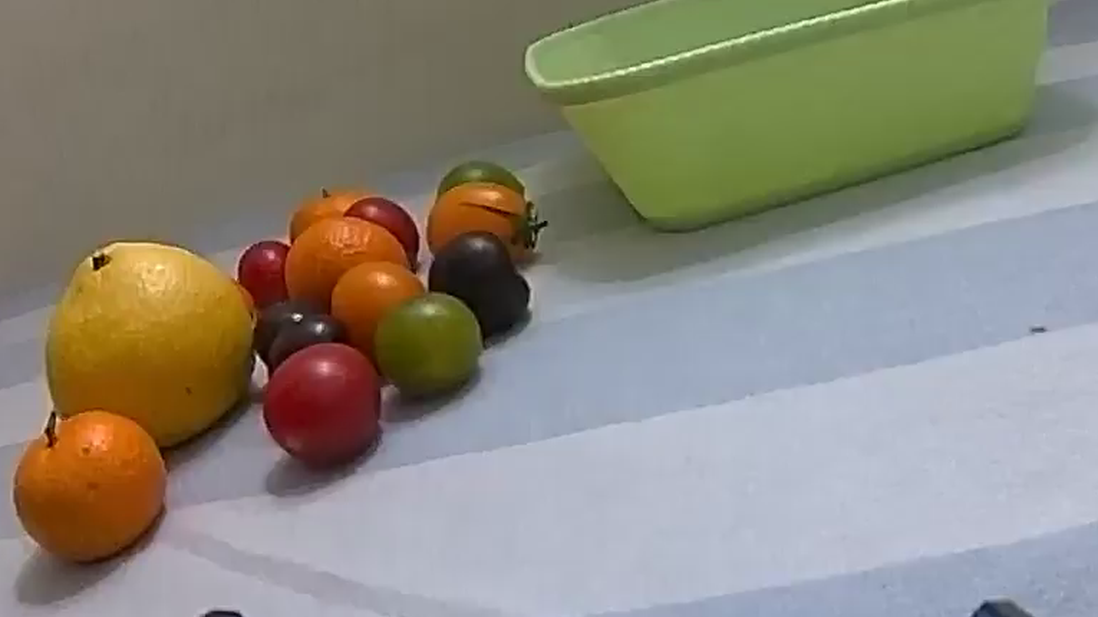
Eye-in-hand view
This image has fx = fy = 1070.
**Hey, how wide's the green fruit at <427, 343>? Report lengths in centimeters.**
Something like 2.7 centimeters.

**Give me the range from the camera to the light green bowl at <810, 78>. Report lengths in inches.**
Approximately 11.4 inches.

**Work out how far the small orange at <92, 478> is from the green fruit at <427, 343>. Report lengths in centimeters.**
9.2 centimeters or so.

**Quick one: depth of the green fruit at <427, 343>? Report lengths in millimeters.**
Estimated at 265 millimeters.

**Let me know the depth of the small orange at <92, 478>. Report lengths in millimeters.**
It's about 243 millimeters away.

